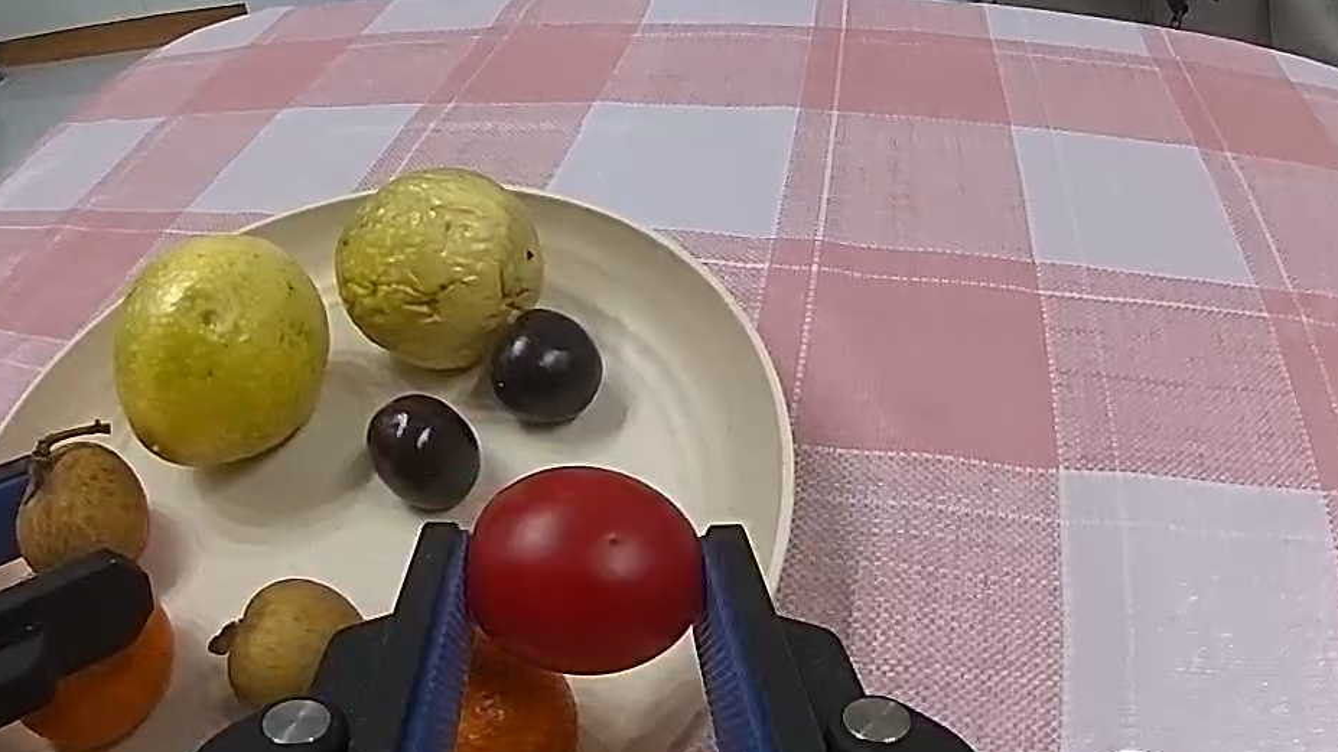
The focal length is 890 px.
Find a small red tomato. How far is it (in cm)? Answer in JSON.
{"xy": [583, 562], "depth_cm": 10.6}
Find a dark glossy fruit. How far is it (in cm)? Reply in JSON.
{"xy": [423, 451], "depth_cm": 18.0}
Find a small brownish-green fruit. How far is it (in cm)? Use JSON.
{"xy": [87, 503], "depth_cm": 13.0}
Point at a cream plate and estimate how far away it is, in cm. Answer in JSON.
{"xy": [687, 412], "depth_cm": 19.4}
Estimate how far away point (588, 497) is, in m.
0.111
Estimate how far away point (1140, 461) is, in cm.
17.2
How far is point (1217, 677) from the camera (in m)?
0.132
